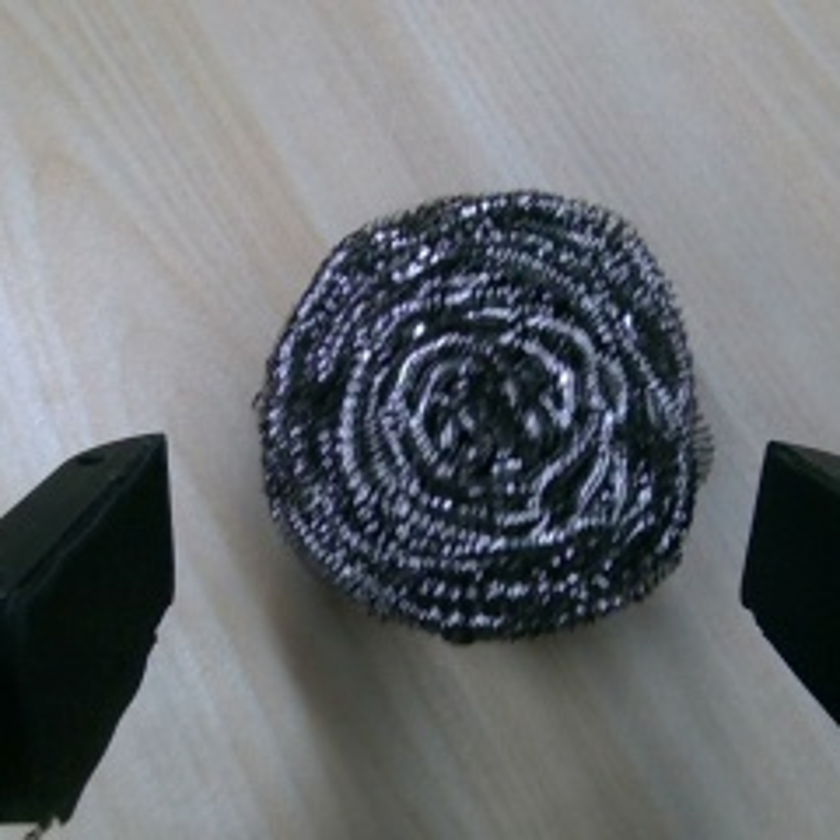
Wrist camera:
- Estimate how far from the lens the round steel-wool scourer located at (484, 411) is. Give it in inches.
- About 3.6 in from the camera.
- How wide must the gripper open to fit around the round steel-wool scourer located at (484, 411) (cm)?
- Close to 5.4 cm.
